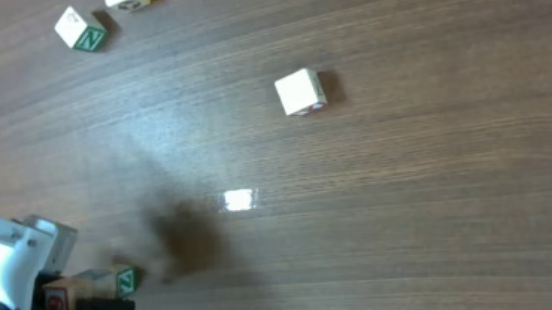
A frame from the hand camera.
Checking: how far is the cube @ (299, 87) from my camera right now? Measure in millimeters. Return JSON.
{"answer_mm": 404}

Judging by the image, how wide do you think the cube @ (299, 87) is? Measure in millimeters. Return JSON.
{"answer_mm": 35}

